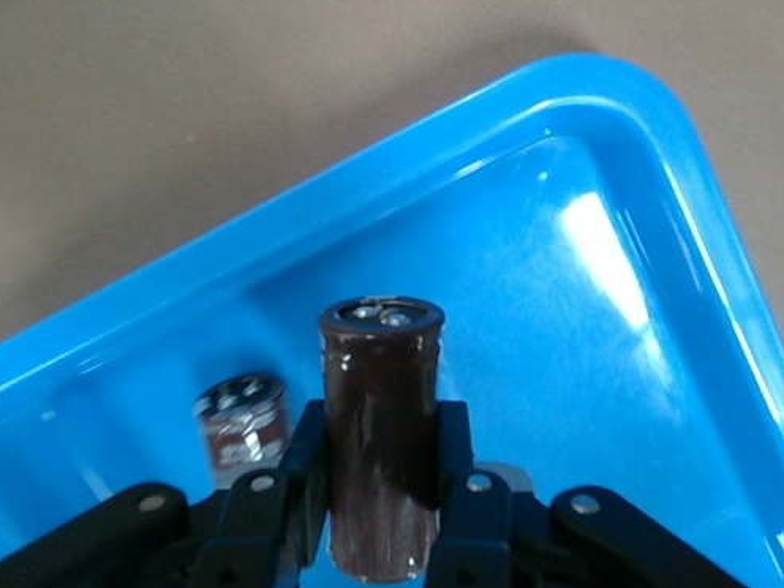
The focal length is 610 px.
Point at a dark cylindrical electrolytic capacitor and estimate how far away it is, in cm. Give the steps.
Position in the image: (381, 339)
Opposite edges: (329, 440), (437, 440)
Span in the image = 437 - 329 = 108 px
Real span: about 2.5 cm
Depth = focal length * real span / span in the image = 610 * 2.5 / 108 = 14.1 cm
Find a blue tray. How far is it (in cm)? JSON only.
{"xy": [550, 207], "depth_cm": 20.2}
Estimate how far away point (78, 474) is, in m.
0.226
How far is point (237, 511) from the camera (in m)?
0.108
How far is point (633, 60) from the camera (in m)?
0.195
